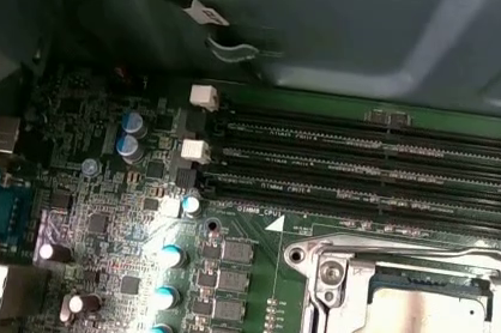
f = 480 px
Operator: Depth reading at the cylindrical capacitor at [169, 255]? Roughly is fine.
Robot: 17cm.
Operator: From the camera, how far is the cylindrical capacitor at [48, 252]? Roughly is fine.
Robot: 17cm.
